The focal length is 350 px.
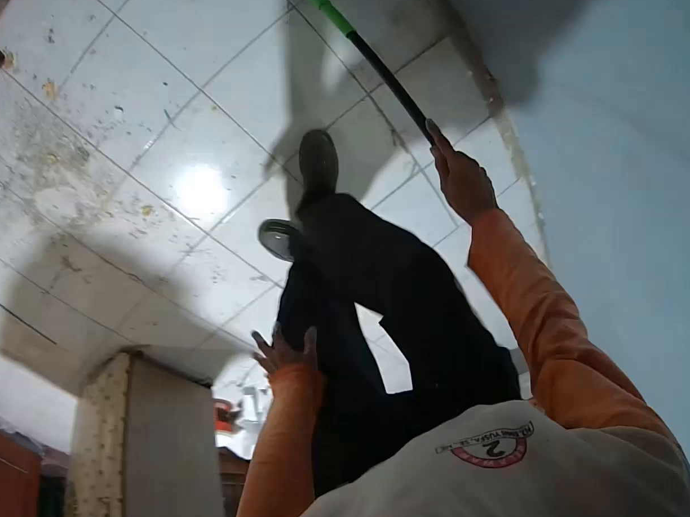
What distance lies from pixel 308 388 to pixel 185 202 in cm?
62.7

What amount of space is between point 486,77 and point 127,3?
3.182ft

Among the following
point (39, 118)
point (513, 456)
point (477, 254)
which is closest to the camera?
point (513, 456)

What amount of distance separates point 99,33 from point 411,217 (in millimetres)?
1015

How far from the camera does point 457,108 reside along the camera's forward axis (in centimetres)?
92.1

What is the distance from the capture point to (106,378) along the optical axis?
3.509 ft

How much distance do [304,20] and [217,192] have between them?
51.1 centimetres

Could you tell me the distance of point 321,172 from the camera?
87.9 cm

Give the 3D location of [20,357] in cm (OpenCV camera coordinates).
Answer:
(-148.2, 48.7, 103.0)

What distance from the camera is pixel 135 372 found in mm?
1096

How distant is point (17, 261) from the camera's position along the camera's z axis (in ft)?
2.55

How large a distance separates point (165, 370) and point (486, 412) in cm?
132.2

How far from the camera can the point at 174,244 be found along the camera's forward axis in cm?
94.8

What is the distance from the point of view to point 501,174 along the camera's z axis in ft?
3.62

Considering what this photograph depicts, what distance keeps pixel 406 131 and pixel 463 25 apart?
36.1 cm

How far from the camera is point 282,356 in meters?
0.60

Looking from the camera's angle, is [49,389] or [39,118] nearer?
[39,118]

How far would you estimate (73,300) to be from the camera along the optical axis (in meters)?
0.94

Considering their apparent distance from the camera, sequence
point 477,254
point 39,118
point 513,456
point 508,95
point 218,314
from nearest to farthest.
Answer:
point 513,456 → point 477,254 → point 39,118 → point 508,95 → point 218,314

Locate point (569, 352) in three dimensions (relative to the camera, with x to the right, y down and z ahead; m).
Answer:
(0.249, 0.104, 0.315)

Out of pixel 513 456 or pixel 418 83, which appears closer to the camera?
pixel 513 456

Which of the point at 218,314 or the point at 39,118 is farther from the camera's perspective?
the point at 218,314

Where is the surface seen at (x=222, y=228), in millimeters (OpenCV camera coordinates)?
(-357, -87, 971)
